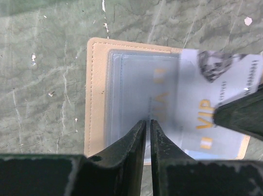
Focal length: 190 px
For alignment with the tan card holder at <96, 95>, what lateral step should the arm take in cm? Roughly is fine.
Answer: 4 cm to the left
How far forward, along the gripper's axis, is the silver-grey credit card at <192, 93> from the tips of the jaws in cm? Roughly is fine.
Answer: 2 cm
If the gripper were to line up with the silver-grey credit card at <192, 93>, would it shift left or right?
Answer: right
